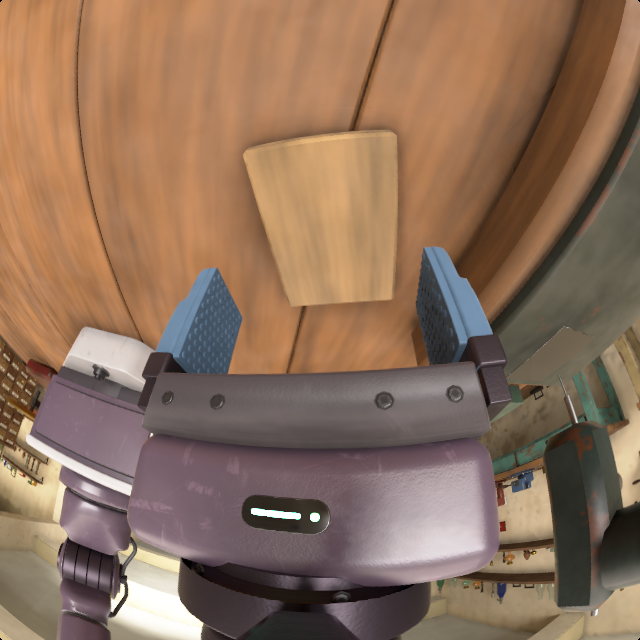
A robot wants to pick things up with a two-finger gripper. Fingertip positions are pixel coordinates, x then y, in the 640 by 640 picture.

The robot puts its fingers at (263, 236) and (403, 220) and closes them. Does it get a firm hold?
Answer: Yes

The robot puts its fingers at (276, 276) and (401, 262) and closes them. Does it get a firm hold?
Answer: Yes

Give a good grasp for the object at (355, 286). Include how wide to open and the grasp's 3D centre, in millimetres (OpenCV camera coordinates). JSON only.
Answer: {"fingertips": [[263, 236], [403, 222]], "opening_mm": 90, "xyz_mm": [8, -58, 163]}

